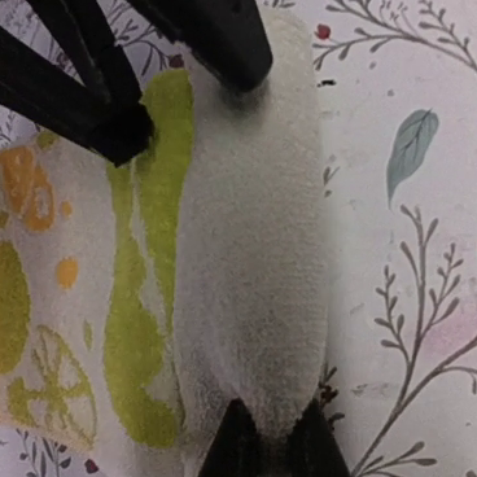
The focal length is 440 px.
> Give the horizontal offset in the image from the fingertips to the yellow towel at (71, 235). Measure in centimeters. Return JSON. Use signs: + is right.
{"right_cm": -7.0}
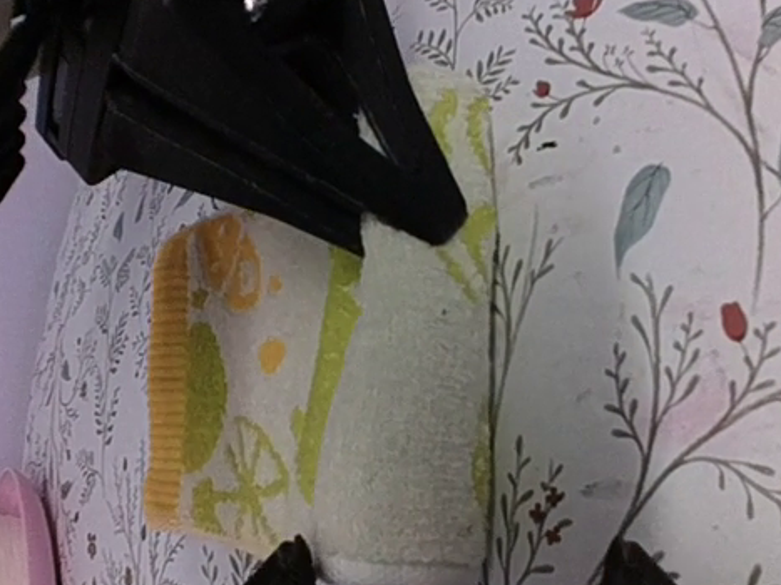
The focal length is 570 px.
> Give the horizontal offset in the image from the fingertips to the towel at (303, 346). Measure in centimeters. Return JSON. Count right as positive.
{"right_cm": -4.4}
